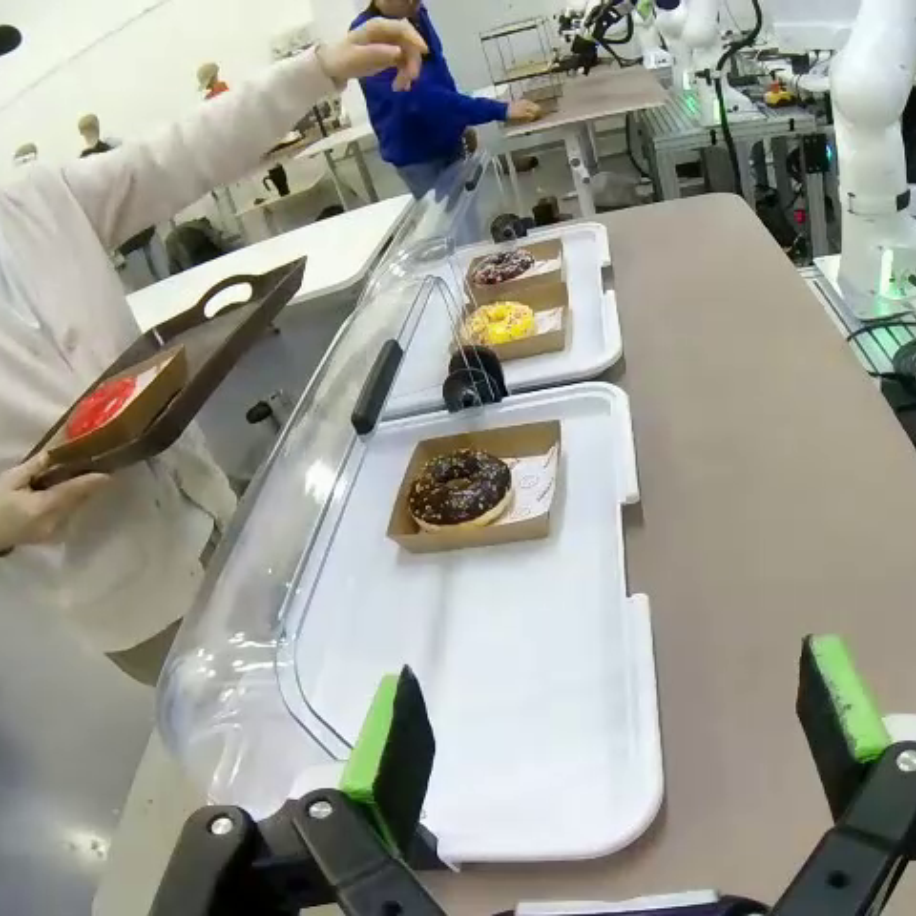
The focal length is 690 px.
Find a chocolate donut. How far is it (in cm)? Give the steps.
Pixel: (458, 487)
Endpoints: (408, 492), (510, 480)
Size in the image = sqrt((510 - 408)^2 + (492 - 480)^2) = 103 px
Real size ≈ 9.1 cm
Depth = focal length * real size / size in the image = 690 * 9.1 / 103 = 61.0 cm
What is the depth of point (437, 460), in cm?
61.7
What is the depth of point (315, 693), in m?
0.484
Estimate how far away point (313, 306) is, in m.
1.291
